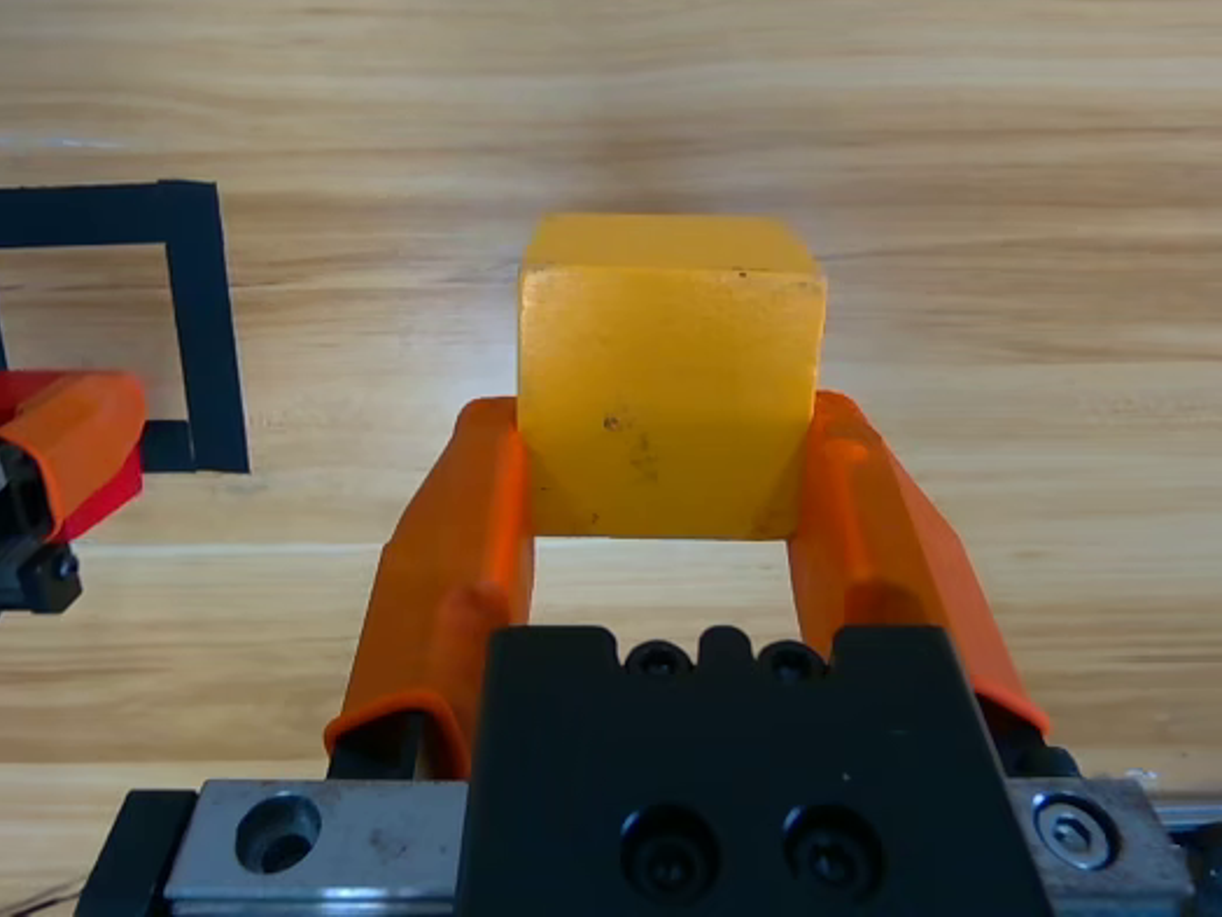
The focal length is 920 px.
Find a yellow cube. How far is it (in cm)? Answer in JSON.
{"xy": [670, 332], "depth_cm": 12.2}
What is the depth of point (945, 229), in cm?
30.4
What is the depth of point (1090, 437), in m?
0.323
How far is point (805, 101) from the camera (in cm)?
29.4
